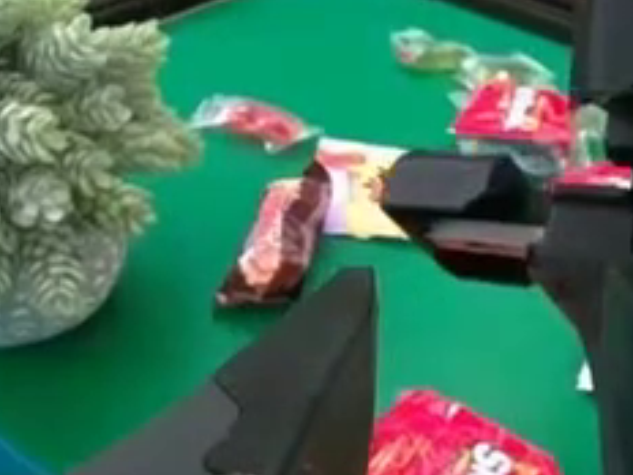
How much larger is the depth of pixel (462, 6) than that of pixel (484, 353) in mm? A rough figure will do. Format: JSON
Answer: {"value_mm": 310}
How much larger is the depth of pixel (145, 307) than that of pixel (72, 236) in mm? A rough figure will do. Format: JSON
Answer: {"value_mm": 83}
Pixel (560, 369) is how far from the camera in mm? A rough figure will do. Format: JSON
Answer: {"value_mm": 382}
depth of pixel (429, 394)
Use mm. A rough figure will do. Format: JSON
Answer: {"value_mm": 357}
What is the depth value of pixel (538, 424) in mm? A rough figure will do. Format: JSON
Answer: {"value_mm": 357}
Measure pixel (538, 424) to pixel (72, 236), straight line. Use mm. A rough figure will do. Format: JSON
Answer: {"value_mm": 194}
